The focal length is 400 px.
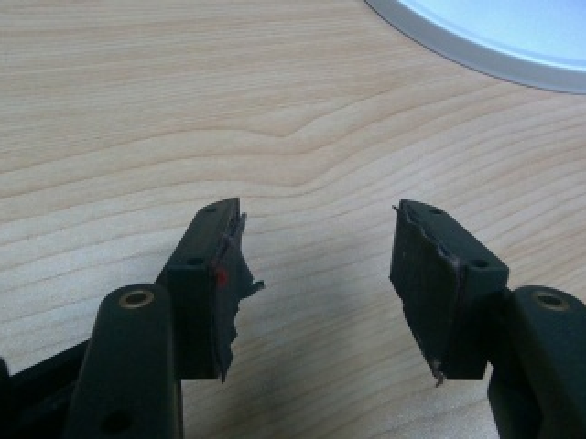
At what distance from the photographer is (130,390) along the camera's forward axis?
50mm

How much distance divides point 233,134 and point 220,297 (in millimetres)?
97

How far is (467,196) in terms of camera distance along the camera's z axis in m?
0.156

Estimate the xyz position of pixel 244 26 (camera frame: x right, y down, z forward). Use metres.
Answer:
(-0.024, -0.097, 0.198)

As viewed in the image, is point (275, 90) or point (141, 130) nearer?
point (141, 130)

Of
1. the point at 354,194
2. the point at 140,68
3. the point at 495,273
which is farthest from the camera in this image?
the point at 140,68

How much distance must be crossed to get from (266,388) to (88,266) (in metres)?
0.067

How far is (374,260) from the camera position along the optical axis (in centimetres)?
13.7

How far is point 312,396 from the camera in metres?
0.112

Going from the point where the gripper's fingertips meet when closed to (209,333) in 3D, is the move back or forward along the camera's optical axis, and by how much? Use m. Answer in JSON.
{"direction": "back", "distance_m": 0.037}

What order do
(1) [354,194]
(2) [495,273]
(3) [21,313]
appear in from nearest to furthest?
(2) [495,273]
(3) [21,313]
(1) [354,194]

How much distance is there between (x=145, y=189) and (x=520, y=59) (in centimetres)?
17.9

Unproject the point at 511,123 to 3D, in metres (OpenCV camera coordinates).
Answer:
(0.098, -0.043, 0.181)

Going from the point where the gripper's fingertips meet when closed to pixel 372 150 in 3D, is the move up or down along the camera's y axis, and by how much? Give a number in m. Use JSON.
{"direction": "up", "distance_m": 0.030}

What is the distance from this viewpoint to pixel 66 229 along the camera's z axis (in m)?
0.130

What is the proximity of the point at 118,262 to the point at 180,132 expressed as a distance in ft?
0.193

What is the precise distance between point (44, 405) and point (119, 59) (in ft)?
0.521

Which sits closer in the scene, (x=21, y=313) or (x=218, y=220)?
(x=218, y=220)

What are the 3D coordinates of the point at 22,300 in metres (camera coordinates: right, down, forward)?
(-0.081, 0.025, 0.116)

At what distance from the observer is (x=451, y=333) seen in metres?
0.078

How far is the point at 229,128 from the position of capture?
0.528ft

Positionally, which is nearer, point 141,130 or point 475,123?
point 141,130

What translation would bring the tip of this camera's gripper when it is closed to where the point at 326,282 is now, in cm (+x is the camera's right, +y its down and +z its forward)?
(0.4, 1.9, 1.9)

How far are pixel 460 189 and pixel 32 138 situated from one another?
0.547 feet

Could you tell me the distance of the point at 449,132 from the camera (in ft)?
0.569

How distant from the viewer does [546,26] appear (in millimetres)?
207

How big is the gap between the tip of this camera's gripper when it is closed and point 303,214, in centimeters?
3.2
